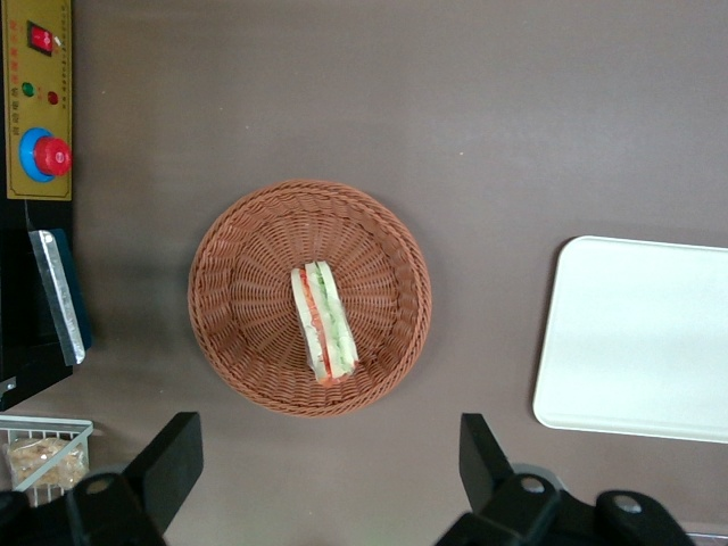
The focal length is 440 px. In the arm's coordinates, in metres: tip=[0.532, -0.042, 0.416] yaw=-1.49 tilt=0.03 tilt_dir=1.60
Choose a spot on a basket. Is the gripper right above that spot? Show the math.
Basket: at (239, 297)
Spot straight below the gripper: (365, 268)
Gap right in the picture ≈ -0.165 m
Gap up in the picture ≈ -0.038 m
Picture right, in the arm's axes = (cos(yaw), sin(yaw)) = (cos(-1.49), sin(-1.49)) = (0.081, -0.997)
Picture up, in the arm's axes = (-sin(yaw), cos(yaw)) = (0.997, 0.081)
Move = gap right × picture right + gap up × picture up = -0.165 × (0.081, -0.997) + (-0.038) × (0.997, 0.081) = (-0.051, 0.161) m
Target = tip + move = (0.532, -0.042) + (-0.051, 0.161) = (0.481, 0.119) m
Length of the move = √((-0.051)² + 0.161²) = 0.169 m
Lined up (within 0.02 m)? 0.169 ≥ 0.02, so no
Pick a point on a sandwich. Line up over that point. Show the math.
Sandwich: at (322, 322)
Spot straight below the gripper: (365, 268)
Gap right in the picture ≈ -0.048 m
Gap up in the picture ≈ -0.052 m
Picture right, in the arm's axes = (cos(yaw), sin(yaw)) = (cos(-1.49), sin(-1.49)) = (0.081, -0.997)
Picture up, in the arm's axes = (-sin(yaw), cos(yaw)) = (0.997, 0.081)
Move = gap right × picture right + gap up × picture up = -0.048 × (0.081, -0.997) + (-0.052) × (0.997, 0.081) = (-0.056, 0.044) m
Target = tip + move = (0.532, -0.042) + (-0.056, 0.044) = (0.476, 0.002) m
Length of the move = √((-0.056)² + 0.044²) = 0.071 m
Already lined up (within 0.02 m)? 0.071 ≥ 0.02, so no
